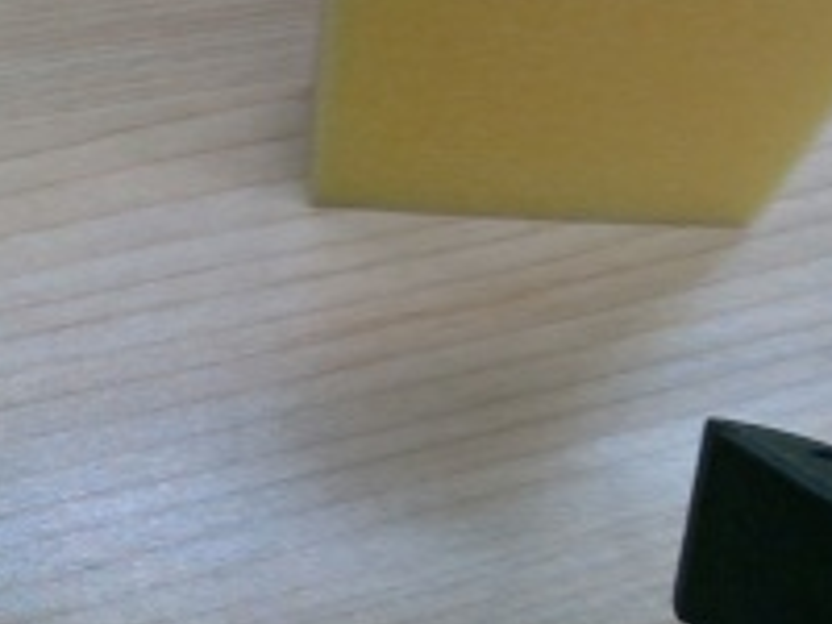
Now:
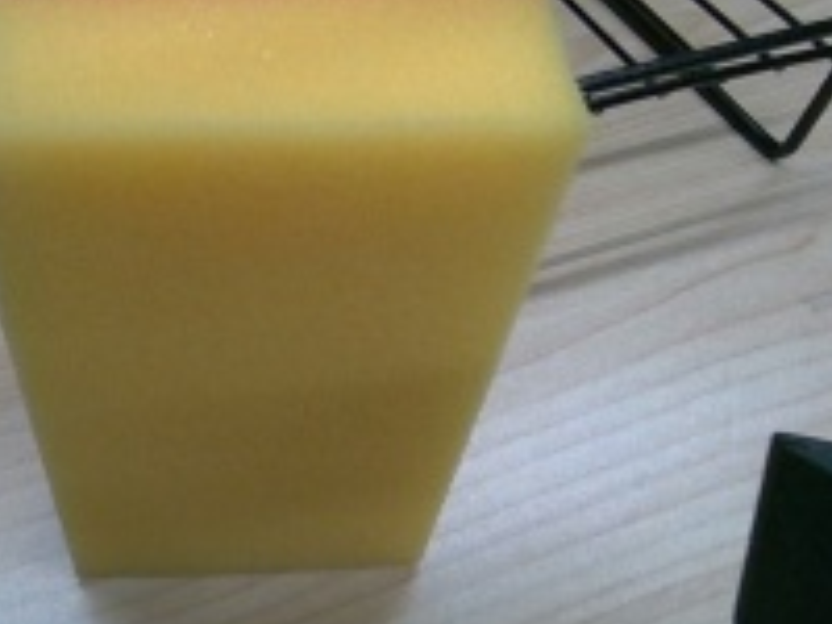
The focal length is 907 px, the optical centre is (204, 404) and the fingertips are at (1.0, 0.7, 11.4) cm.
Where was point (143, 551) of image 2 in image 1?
[404, 184]
